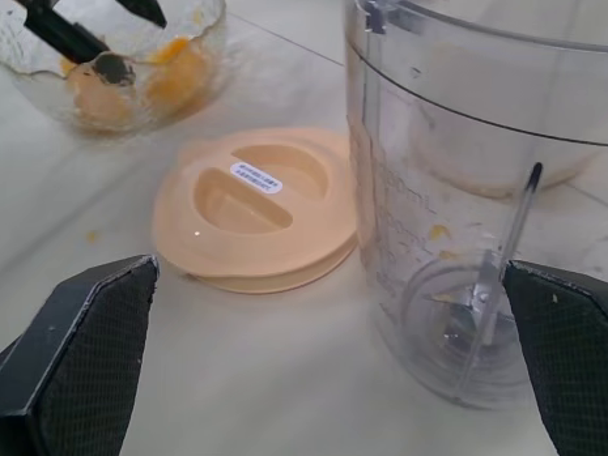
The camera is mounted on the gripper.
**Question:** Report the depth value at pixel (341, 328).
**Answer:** Somewhere near 26.8 cm.

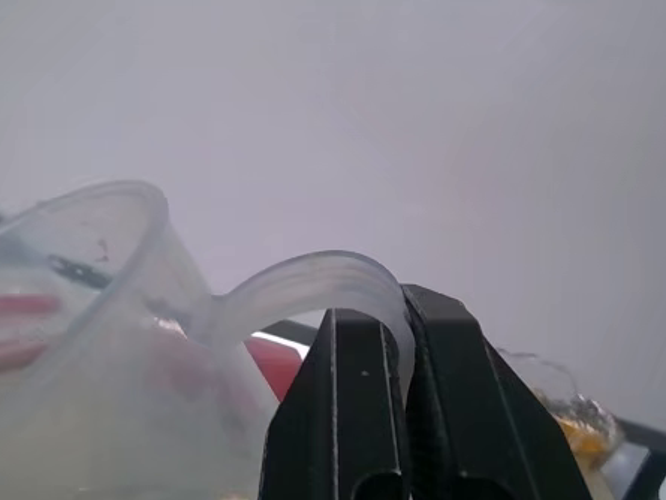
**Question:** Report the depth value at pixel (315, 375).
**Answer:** Somewhere near 7.2 cm.

